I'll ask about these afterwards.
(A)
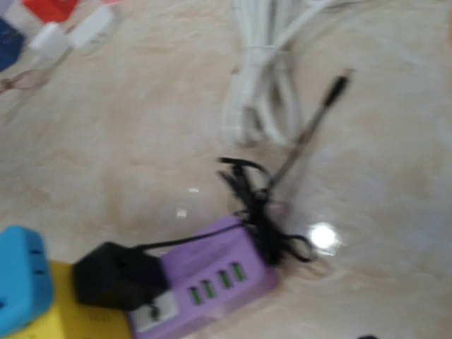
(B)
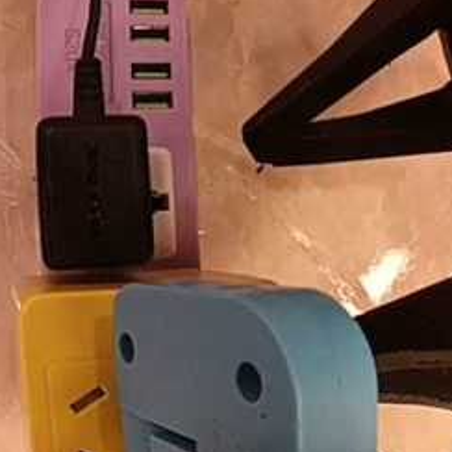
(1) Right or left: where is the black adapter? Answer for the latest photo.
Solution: left
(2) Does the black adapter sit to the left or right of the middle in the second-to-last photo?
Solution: left
